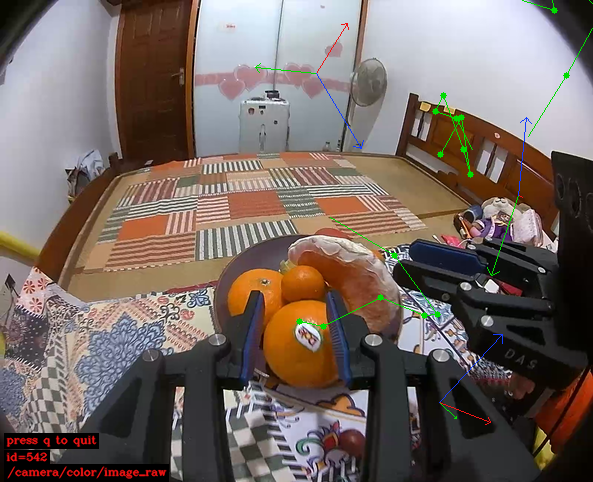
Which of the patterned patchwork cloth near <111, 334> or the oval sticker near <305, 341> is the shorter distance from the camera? the oval sticker
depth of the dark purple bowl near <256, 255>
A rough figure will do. 27 centimetres
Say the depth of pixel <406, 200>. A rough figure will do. 94 centimetres
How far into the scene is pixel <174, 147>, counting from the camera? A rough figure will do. 216 centimetres
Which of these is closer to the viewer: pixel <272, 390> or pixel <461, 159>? pixel <272, 390>
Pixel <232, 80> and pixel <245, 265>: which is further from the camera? pixel <232, 80>
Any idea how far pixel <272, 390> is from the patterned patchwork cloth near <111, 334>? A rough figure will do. 19 centimetres
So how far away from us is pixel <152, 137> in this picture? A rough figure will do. 198 centimetres
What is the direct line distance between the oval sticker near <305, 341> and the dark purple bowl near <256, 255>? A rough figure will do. 16 centimetres
